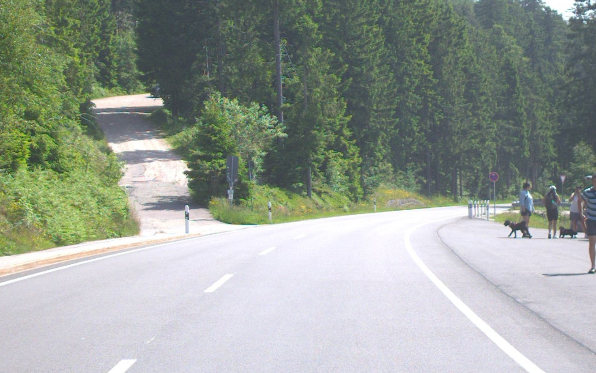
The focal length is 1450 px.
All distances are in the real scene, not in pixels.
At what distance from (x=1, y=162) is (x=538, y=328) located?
25.7m

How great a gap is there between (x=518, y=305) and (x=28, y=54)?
23359 millimetres

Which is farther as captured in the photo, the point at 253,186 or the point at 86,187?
the point at 253,186

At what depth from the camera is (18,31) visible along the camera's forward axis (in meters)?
39.2

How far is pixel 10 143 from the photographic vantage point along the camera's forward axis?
4003cm

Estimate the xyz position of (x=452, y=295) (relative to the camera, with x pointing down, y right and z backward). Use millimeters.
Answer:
(1500, 2144, -20106)

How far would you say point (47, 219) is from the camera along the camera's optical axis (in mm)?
40568

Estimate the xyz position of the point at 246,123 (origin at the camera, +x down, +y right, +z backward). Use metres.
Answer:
(-3.44, -2.82, -79.28)

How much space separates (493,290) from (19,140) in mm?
27396

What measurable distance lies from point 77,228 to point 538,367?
30623 millimetres

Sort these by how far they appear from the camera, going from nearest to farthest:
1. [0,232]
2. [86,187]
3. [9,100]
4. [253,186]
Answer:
1. [0,232]
2. [9,100]
3. [86,187]
4. [253,186]

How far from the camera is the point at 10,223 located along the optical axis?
3898 cm

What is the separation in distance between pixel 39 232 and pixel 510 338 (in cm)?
2647

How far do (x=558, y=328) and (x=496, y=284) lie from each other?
6435 millimetres

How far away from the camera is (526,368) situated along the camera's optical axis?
12.0 metres

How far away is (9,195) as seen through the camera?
1552 inches

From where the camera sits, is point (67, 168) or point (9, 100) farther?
point (67, 168)

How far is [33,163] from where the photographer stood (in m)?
46.1

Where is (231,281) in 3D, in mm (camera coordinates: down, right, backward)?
(1459, -1038, -22532)

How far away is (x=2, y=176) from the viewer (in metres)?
40.4

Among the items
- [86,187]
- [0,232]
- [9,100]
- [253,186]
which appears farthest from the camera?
[253,186]

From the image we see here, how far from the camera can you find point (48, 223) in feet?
132

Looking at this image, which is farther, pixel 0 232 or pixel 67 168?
pixel 67 168
